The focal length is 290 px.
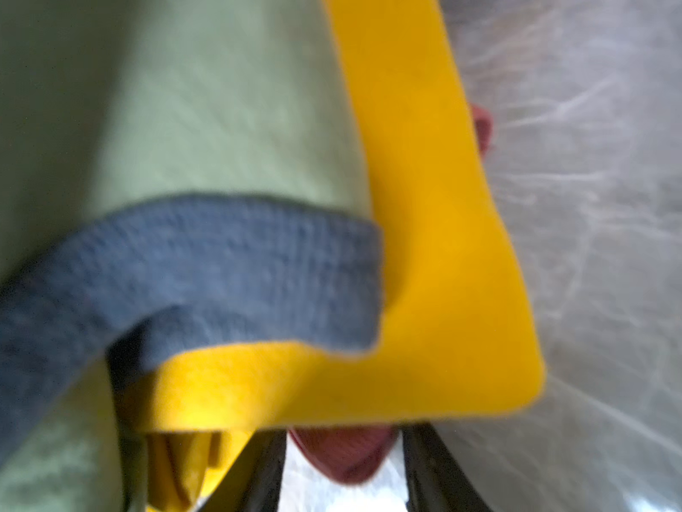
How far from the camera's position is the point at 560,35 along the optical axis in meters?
0.08

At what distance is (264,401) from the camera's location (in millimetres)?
60

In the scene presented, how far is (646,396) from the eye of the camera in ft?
0.23

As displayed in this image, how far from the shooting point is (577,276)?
0.08 metres

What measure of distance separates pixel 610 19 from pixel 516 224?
2.23 inches

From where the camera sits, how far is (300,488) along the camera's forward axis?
116mm

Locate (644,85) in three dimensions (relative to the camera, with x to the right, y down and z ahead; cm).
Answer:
(7.9, -4.1, 7.4)

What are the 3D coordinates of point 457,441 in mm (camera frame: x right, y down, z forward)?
(36, 54, 90)

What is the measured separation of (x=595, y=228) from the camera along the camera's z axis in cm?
7.7

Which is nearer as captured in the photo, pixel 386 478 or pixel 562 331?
pixel 562 331

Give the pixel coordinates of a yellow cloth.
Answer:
[444,265]

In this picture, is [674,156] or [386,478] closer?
[674,156]

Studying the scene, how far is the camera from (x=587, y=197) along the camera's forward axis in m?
0.08

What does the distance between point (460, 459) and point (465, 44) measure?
0.12 m

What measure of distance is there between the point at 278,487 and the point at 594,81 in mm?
147

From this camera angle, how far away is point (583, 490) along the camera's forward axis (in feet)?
0.25
